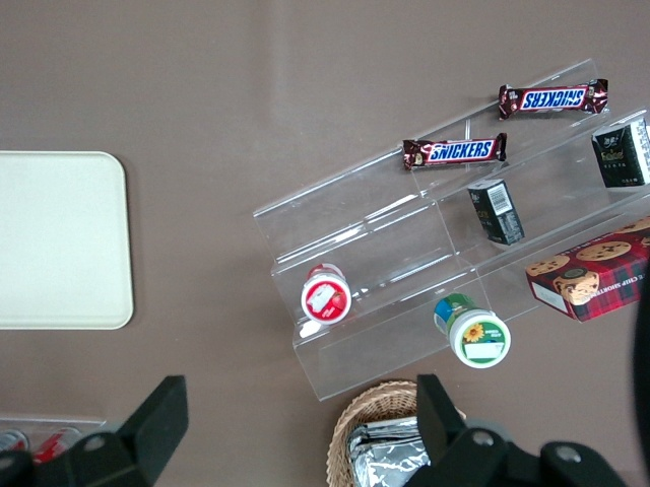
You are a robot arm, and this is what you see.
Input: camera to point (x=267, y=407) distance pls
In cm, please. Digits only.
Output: 62.3
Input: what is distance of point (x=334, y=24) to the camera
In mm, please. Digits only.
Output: 549
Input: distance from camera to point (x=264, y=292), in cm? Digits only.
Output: 60.0
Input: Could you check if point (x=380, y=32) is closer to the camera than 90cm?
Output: yes
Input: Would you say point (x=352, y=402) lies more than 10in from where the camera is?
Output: yes
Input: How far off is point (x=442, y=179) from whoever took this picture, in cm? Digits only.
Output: 57.2
